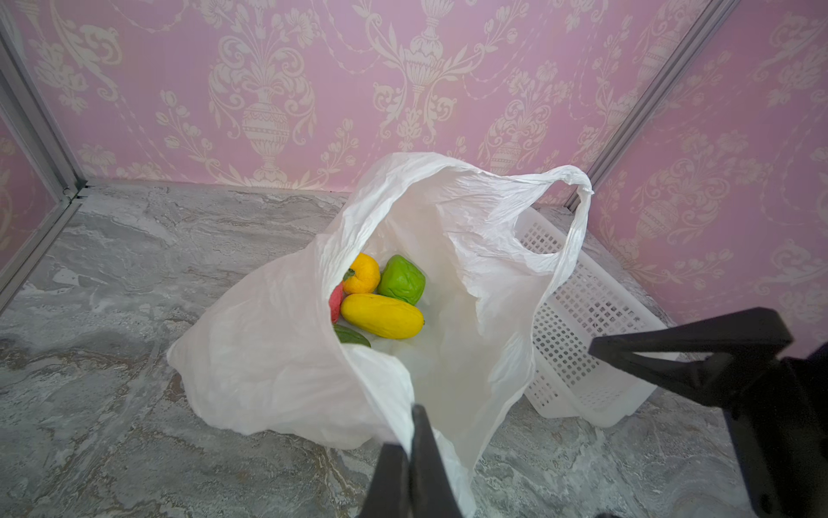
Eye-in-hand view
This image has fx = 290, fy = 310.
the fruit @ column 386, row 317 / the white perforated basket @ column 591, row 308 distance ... 38.0 centimeters
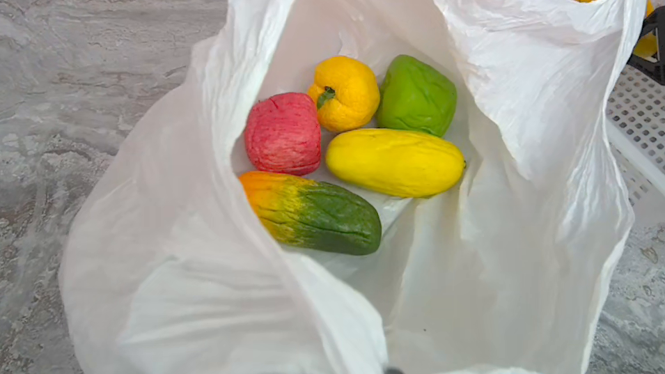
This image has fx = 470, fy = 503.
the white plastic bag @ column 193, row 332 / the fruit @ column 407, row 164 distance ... 27.0 centimeters
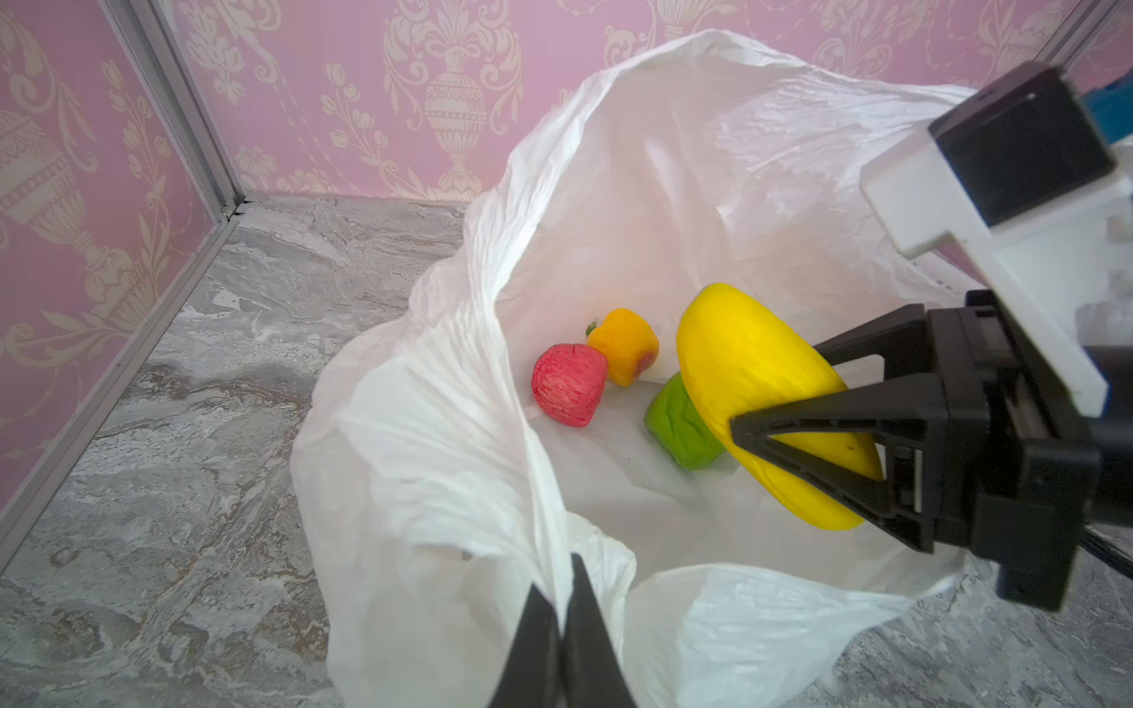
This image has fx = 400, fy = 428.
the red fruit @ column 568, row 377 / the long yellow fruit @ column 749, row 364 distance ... 15.3 centimeters
